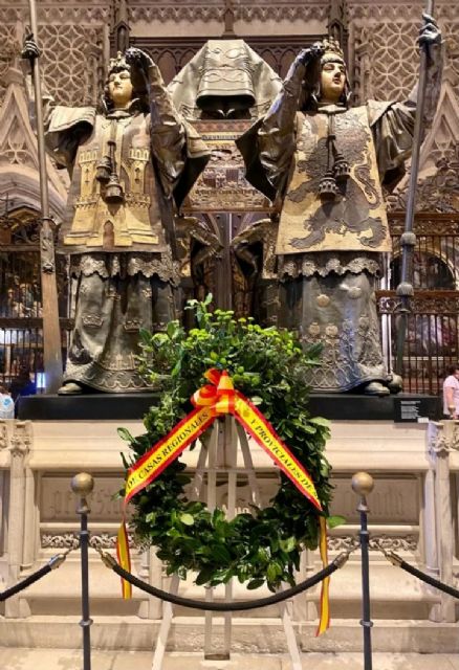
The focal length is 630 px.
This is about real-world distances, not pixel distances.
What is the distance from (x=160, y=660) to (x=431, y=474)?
4.46ft

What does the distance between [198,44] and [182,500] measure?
409 inches

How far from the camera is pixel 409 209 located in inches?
149

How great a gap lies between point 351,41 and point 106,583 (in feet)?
33.5

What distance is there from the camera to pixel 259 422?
1938 mm

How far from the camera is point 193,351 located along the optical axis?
81.7 inches

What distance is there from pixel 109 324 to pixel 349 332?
1313 millimetres

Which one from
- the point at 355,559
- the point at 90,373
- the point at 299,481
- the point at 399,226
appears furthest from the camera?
the point at 399,226

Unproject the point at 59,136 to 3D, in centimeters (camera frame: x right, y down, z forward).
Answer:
(-101, -117, 374)

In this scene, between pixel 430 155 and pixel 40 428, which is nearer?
pixel 40 428

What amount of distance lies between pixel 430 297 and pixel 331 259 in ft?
20.1

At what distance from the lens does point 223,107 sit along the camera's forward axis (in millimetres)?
4891

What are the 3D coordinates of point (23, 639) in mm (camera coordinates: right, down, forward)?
(-827, 1222, 2541)

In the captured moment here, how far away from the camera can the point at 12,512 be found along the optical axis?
2678 mm

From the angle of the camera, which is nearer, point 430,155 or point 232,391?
point 232,391

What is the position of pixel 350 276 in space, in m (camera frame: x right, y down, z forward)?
(0.66, -0.32, 3.44)

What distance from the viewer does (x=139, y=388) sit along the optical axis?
3.46 metres

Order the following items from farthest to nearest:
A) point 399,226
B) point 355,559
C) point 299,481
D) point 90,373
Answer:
point 399,226 > point 90,373 > point 355,559 > point 299,481

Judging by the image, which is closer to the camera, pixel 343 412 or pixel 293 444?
pixel 293 444

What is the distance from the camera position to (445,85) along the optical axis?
404 inches

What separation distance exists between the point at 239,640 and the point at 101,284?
1.94m

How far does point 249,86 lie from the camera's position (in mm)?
4891

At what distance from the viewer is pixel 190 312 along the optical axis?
464 cm
